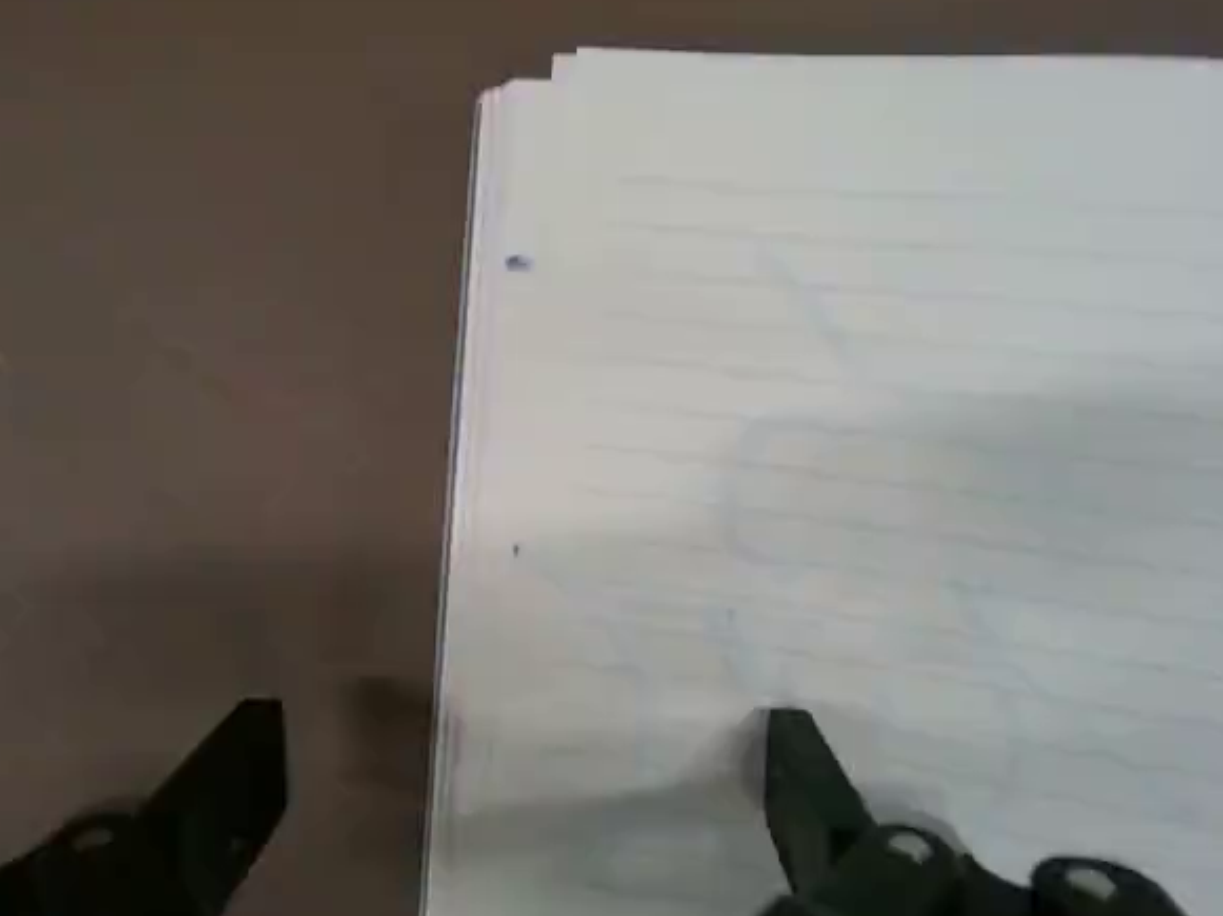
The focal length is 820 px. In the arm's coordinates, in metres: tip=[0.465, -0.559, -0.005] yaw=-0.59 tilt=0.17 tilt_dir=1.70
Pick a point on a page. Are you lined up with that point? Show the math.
Page: pixel (885, 630)
Where the gripper would land: (528, 716)
Gap right in the picture ≈ 0.064 m
Gap up in the picture ≈ 0.020 m
Picture right, in the arm's axes = (cos(yaw), sin(yaw)) = (cos(-0.59), sin(-0.59)) = (0.831, -0.556)
Picture up, in the arm's axes = (-sin(yaw), cos(yaw)) = (0.556, 0.831)
Move = gap right × picture right + gap up × picture up = 0.064 × (0.831, -0.556) + 0.020 × (0.556, 0.831) = (0.064, -0.019) m
Goal = tip + move = (0.465, -0.559) + (0.064, -0.019) = (0.529, -0.578) m
Distance to move = √(0.064² + (-0.019)²) = 0.067 m
Lined up (within 0.02 m)? 0.067 ≥ 0.02, so no
